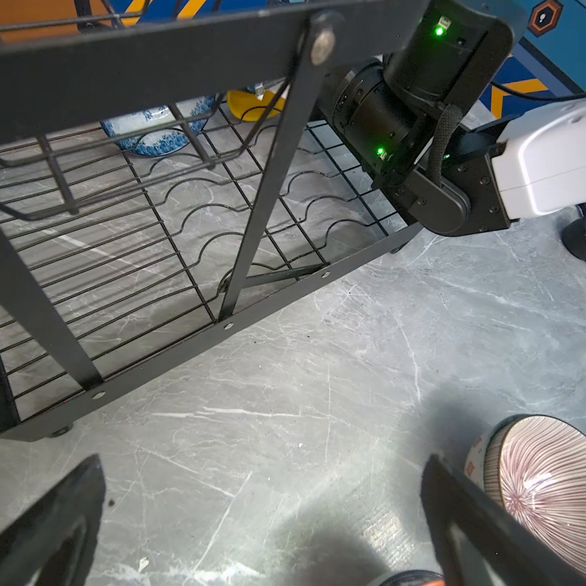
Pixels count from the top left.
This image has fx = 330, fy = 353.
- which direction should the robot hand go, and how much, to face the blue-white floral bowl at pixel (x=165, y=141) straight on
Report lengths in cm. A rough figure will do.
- Left 10cm; up 6cm
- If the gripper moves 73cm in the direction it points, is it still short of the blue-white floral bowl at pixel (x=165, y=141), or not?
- No
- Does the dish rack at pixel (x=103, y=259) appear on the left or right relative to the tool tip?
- Left
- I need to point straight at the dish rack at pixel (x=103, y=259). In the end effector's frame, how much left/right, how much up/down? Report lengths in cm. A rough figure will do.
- Left 15cm; down 3cm
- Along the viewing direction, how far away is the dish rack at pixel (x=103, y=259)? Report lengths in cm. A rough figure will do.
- ~31cm
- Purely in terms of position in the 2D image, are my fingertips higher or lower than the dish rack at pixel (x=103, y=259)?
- Lower
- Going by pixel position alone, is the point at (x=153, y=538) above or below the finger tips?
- Below
